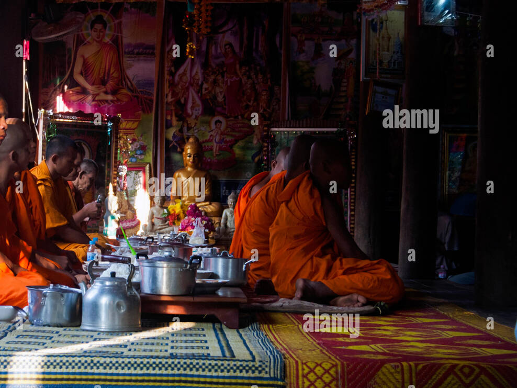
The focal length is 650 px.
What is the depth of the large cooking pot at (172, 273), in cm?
303.5
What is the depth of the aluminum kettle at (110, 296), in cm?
280.7
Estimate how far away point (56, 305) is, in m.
2.883
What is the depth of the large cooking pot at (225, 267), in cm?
376.6
